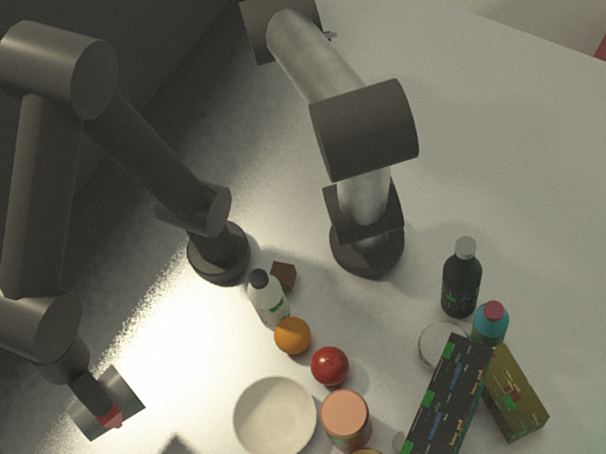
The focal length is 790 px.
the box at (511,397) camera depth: 1.19 metres
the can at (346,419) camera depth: 1.17 metres
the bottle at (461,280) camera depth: 1.19 metres
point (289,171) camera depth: 1.50 metres
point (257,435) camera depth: 1.28 metres
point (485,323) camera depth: 1.21 metres
